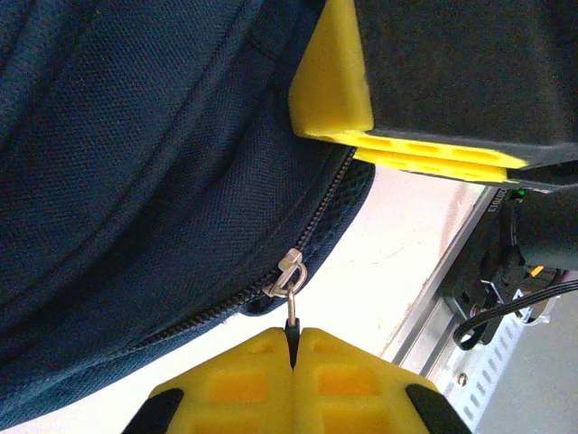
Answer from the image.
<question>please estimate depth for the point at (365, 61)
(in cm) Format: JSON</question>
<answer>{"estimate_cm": 7.2}</answer>
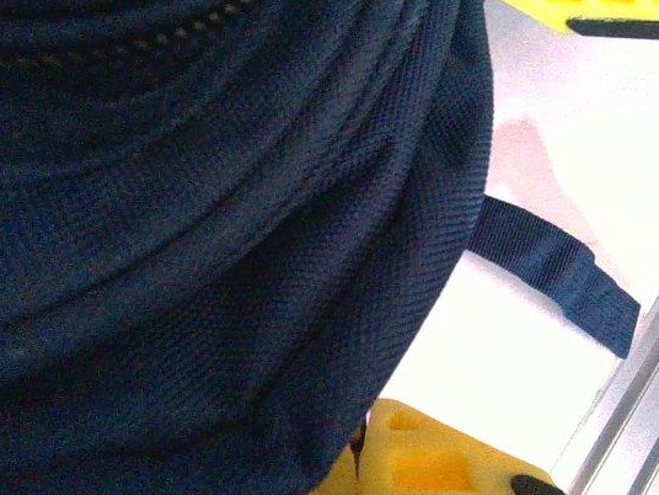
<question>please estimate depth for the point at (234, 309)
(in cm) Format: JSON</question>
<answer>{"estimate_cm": 8.4}</answer>
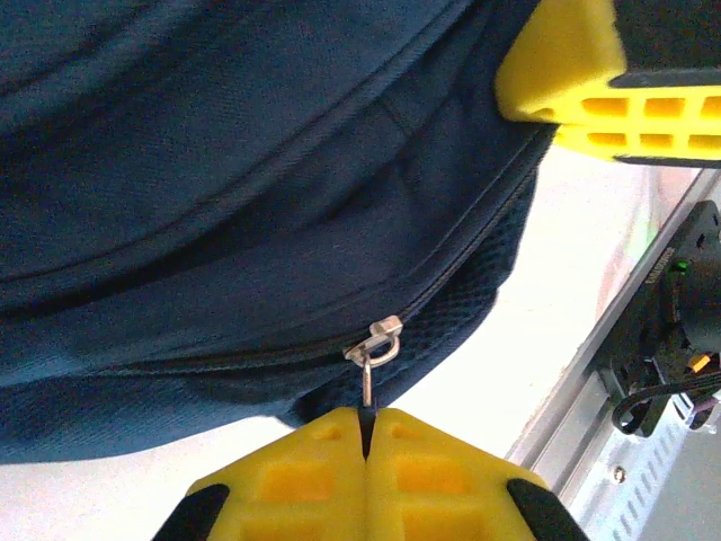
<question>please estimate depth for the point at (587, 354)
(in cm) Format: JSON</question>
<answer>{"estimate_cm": 26.9}</answer>
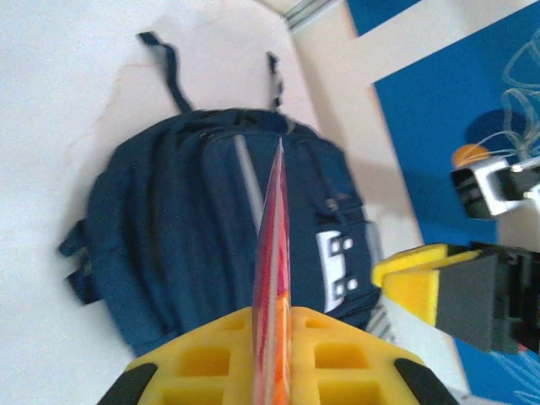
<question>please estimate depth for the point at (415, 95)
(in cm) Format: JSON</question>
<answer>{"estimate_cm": 69.1}</answer>
